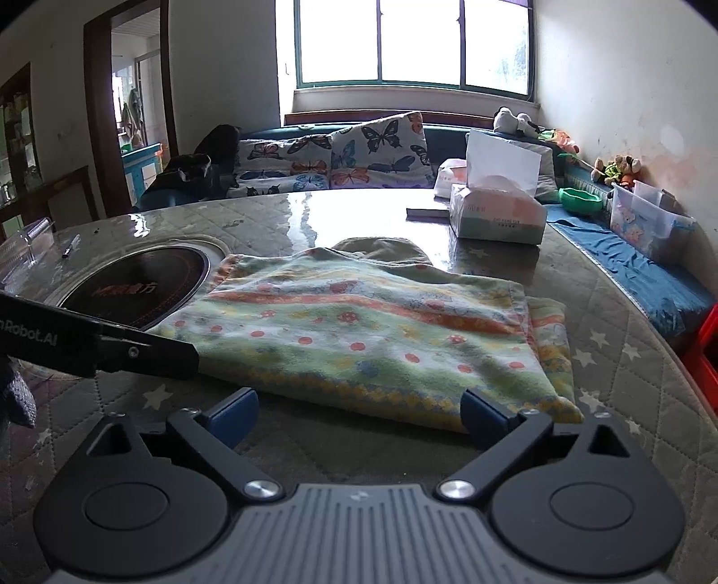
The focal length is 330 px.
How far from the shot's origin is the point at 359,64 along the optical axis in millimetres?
2288

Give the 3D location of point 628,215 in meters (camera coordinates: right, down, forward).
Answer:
(1.328, -0.472, 1.194)

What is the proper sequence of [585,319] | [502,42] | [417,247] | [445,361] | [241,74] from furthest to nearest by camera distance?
[502,42], [241,74], [417,247], [585,319], [445,361]

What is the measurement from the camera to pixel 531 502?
0.156ft

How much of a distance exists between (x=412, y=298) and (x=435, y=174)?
189.7 centimetres

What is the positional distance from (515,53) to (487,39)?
301mm

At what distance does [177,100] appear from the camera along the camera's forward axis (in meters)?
1.745

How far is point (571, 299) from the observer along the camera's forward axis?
0.301 m

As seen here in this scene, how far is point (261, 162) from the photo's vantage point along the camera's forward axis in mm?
1817

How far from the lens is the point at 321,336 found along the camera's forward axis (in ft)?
0.743

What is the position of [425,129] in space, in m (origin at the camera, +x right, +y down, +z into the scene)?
(0.412, -1.133, 1.830)

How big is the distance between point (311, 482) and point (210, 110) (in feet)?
7.927

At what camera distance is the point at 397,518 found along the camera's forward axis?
48mm

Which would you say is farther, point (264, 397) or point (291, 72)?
point (291, 72)

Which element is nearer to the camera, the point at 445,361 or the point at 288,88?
the point at 445,361

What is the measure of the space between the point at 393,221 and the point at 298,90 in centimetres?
253.7

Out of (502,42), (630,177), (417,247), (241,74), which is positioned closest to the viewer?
(417,247)

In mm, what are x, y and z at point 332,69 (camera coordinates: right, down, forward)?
(-226, -2071, 2312)

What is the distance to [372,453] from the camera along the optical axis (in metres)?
0.177

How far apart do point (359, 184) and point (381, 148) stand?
0.898ft

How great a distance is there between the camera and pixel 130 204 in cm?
241.8

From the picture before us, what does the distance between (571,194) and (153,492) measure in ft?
6.876

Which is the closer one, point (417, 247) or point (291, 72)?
point (417, 247)
